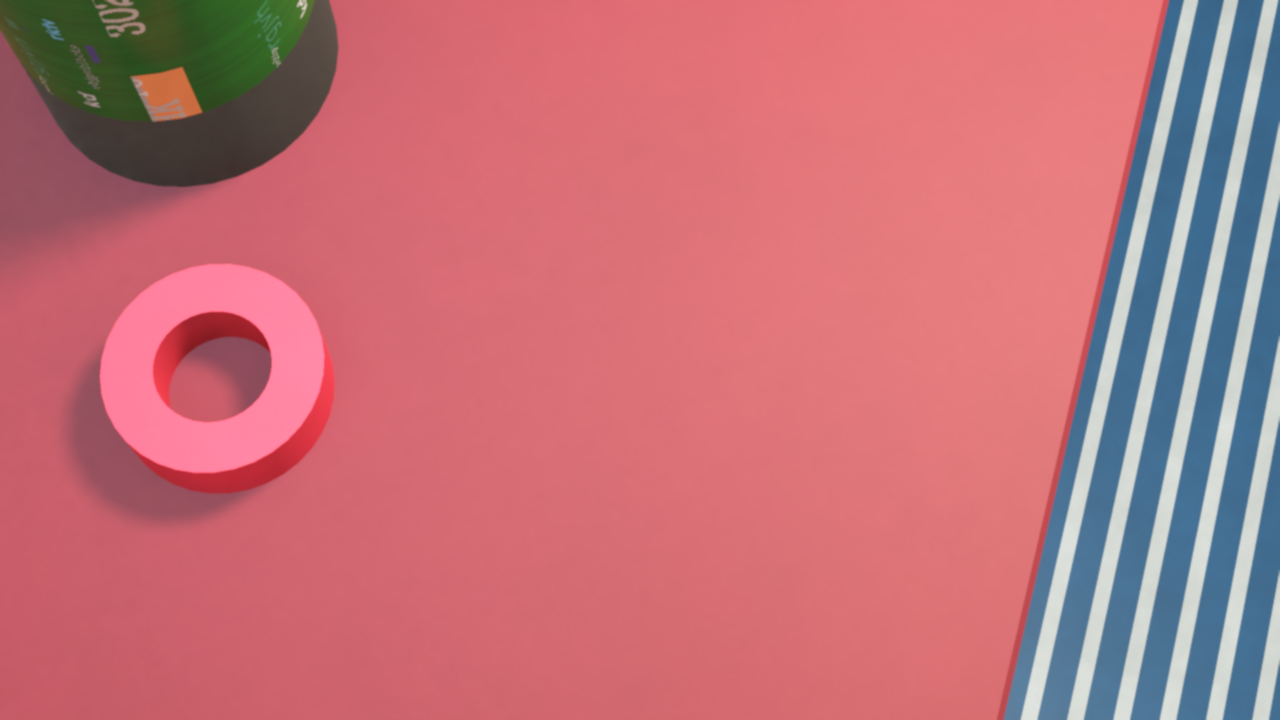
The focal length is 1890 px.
[request] So how far away from us is the point at (919,562) in this picture, in centimetres? Answer in JSON.
[reply] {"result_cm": 50.8}
[request] How far away does the point at (186,419) sit from the point where this was shot, in centimetres? Answer in JSON.
[reply] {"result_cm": 50.1}
[request] Estimate how far the point at (919,562) lies from the point at (183,54) in the physical scene. I need it in centimetres. Answer in JSON.
[reply] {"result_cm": 23.5}
[request] What's the distance from my viewpoint to the point at (160,311), in centimetres? Answer in JSON.
[reply] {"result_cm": 51.2}
[request] Tell me if the point at (13,63) is nearer to the camera than 40cm. Answer in JSON.
[reply] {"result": false}
